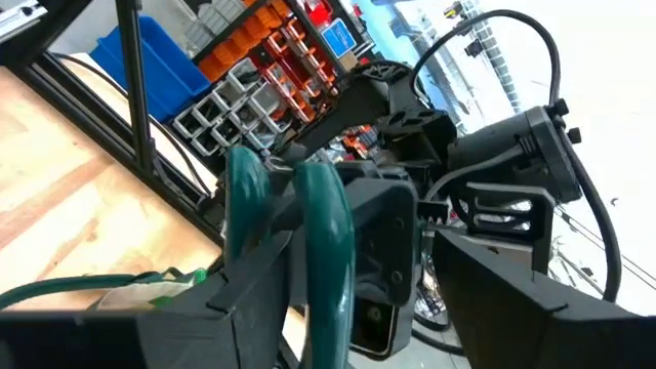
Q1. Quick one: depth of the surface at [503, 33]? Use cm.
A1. 397.8

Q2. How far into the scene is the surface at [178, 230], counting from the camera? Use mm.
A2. 564

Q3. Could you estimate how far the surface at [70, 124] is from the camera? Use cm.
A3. 49.7

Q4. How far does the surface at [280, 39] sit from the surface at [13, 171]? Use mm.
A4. 1986

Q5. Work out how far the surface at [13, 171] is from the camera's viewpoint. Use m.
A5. 0.387

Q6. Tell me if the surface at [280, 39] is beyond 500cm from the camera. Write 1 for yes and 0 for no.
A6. 0

